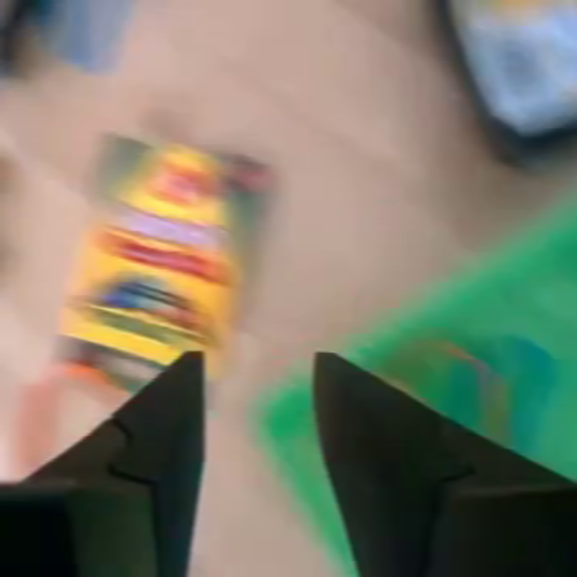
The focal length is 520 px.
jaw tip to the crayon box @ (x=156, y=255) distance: 0.136 m
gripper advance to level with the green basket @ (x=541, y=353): 0.082 m
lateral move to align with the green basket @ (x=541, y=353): right by 0.115 m
